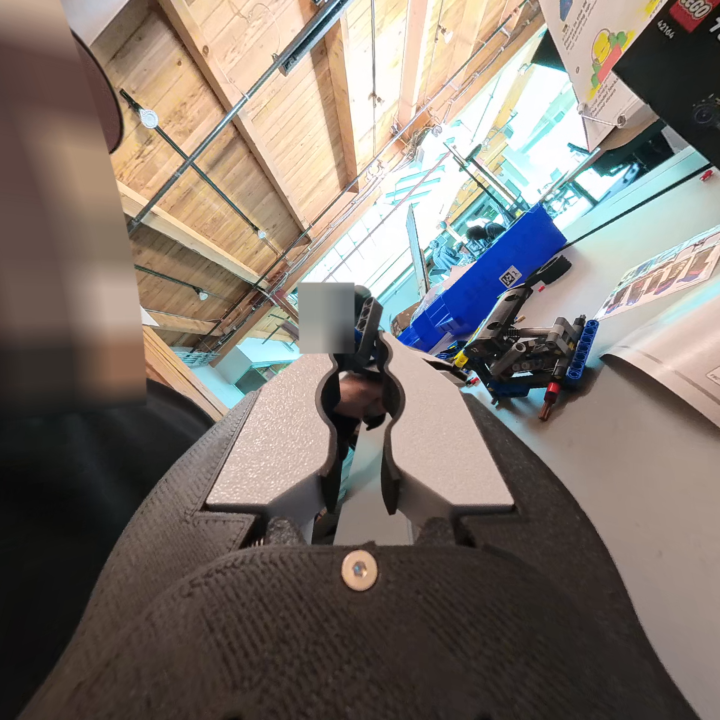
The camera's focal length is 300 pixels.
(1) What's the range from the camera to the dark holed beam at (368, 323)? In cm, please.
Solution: 14.6 centimeters.
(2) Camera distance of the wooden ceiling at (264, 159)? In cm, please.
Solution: 326.6 centimeters.
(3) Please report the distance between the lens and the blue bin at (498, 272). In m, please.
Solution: 0.627 meters.
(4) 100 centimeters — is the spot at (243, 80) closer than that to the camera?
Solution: No.
